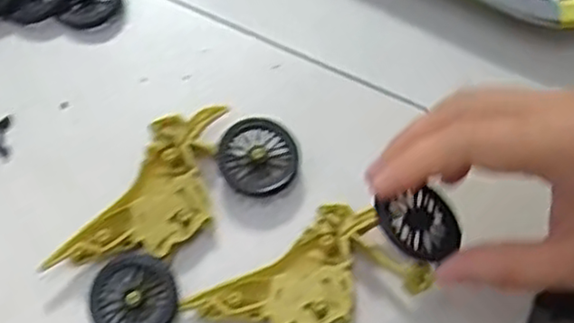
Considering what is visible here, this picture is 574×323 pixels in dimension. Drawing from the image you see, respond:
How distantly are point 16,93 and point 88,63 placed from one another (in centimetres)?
3.8

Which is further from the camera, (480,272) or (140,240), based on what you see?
(140,240)

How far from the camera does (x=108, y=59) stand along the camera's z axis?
0.345m

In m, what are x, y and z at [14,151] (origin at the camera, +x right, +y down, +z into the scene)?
(-0.131, -0.005, 0.323)

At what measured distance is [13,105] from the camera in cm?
33.0

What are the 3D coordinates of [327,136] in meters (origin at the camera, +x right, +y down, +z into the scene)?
(0.019, -0.012, 0.332)

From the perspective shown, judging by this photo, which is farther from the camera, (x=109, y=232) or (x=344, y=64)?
(x=344, y=64)

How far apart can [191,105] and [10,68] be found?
3.69 inches

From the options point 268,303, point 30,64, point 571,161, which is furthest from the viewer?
point 30,64

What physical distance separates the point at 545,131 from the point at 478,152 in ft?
0.076

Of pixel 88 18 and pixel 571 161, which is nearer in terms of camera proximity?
pixel 571 161

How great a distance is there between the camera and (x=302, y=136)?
32.9cm

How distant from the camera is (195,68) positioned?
0.345m

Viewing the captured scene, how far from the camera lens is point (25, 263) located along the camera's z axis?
30.2 cm

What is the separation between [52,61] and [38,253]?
0.100 m

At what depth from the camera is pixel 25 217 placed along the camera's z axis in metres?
0.311

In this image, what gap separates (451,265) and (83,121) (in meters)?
0.186

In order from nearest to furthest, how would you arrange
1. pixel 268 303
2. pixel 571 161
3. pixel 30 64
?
pixel 571 161
pixel 268 303
pixel 30 64

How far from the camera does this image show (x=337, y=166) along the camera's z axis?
325 mm

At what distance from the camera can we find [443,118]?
0.832 ft

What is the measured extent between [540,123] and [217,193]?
0.144 metres

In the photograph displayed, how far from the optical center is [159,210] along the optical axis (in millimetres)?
304

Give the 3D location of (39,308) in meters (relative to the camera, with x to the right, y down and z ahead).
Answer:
(-0.107, 0.064, 0.293)
